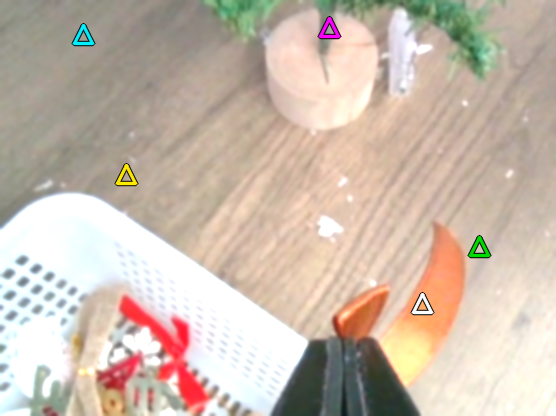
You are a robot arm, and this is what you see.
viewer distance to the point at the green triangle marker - 42.9 cm
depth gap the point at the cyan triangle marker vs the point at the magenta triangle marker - 10.8 cm
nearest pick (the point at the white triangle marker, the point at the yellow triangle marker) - The point at the white triangle marker
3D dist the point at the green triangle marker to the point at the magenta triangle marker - 21.7 cm
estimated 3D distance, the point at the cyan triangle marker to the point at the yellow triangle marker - 15.7 cm
